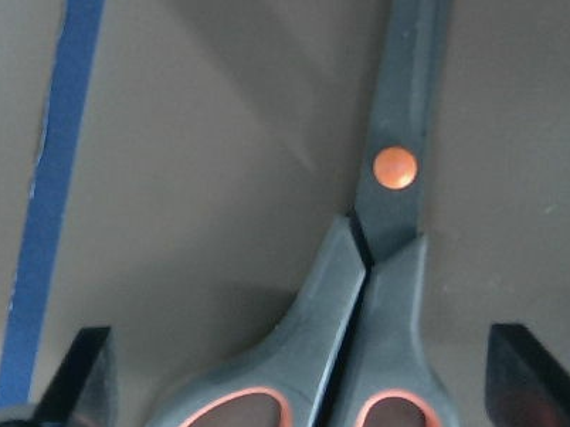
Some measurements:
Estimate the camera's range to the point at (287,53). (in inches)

Approximately 6 in.

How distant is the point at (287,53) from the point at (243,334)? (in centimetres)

About 7 cm, straight-line.

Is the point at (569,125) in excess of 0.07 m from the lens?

yes

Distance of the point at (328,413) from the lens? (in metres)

0.17 m, roughly.

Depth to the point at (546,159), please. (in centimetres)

16 cm, roughly.

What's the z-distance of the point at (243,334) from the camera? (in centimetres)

The depth is 18 cm.

